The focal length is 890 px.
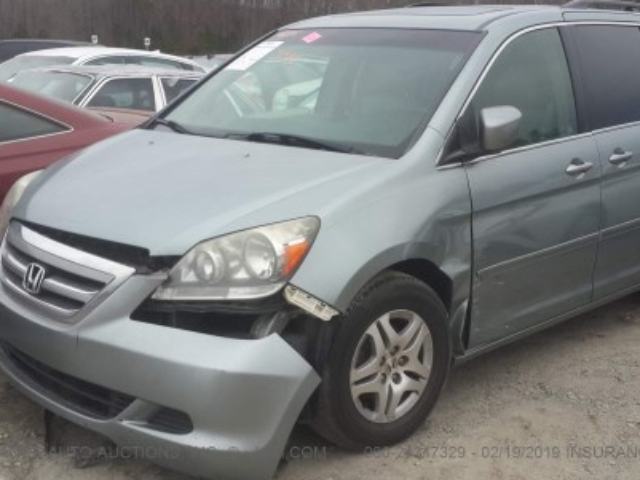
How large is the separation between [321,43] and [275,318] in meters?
1.90

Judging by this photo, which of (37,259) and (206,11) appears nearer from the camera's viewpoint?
(37,259)

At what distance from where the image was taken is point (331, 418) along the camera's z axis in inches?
130

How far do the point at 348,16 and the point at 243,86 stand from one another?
0.69m

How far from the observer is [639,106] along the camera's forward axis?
4834 millimetres

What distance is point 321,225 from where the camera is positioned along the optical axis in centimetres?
325

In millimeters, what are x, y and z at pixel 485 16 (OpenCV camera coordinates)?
(795, -1068, 4254)

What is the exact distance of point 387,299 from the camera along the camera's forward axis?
133 inches

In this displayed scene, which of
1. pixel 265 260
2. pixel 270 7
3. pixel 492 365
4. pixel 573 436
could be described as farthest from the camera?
pixel 270 7

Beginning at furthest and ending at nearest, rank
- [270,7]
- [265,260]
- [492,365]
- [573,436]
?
[270,7]
[492,365]
[573,436]
[265,260]

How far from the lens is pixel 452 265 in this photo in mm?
3684

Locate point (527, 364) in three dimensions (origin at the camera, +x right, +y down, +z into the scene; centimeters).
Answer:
(108, 65, 460)

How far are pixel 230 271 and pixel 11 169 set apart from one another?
2.27 meters

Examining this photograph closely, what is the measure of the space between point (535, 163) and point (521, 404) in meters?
1.12

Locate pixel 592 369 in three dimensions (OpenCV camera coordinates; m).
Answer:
(1.42, 0.67, 4.56)

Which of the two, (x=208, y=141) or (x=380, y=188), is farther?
(x=208, y=141)

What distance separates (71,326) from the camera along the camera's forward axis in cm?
323

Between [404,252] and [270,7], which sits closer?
[404,252]

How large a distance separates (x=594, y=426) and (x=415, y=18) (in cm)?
212

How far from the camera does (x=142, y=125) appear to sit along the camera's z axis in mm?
4589

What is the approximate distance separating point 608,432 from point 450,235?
1.14 metres

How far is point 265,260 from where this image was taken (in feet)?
10.3

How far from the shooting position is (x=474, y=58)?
3954mm
